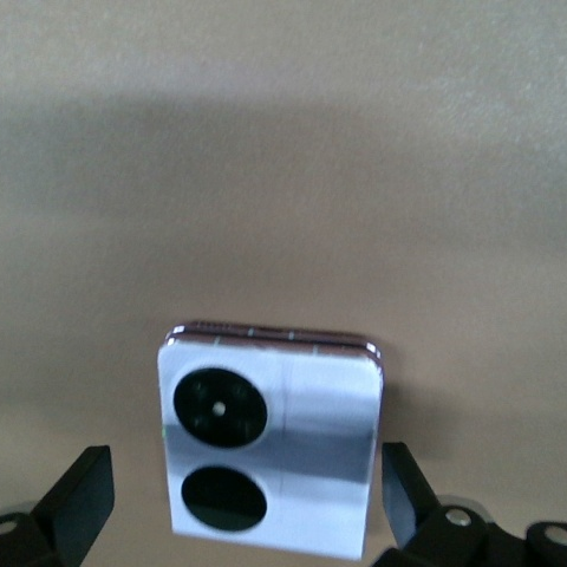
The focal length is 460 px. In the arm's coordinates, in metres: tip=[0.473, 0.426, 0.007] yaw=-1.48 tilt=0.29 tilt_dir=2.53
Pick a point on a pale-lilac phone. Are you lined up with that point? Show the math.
Pale-lilac phone: at (272, 454)
Spot straight below the gripper: (247, 451)
Error right in the image ≈ 0.011 m
Error up in the image ≈ 0.008 m
Image right, in the arm's axes = (cos(yaw), sin(yaw)) = (cos(-1.48), sin(-1.48)) = (0.091, -0.996)
Image up, in the arm's axes = (-sin(yaw), cos(yaw)) = (0.996, 0.091)
Move = error right * image right + error up * image up = 0.011 * (0.091, -0.996) + 0.008 * (0.996, 0.091) = (0.009, -0.010) m
New position = tip + move = (0.473, 0.426) + (0.009, -0.010) = (0.482, 0.416) m
Distance to move = sqrt(0.009^2 + (-0.010)^2) = 0.013 m
Lined up (within 0.02 m)? 0.013 < 0.02, so yes
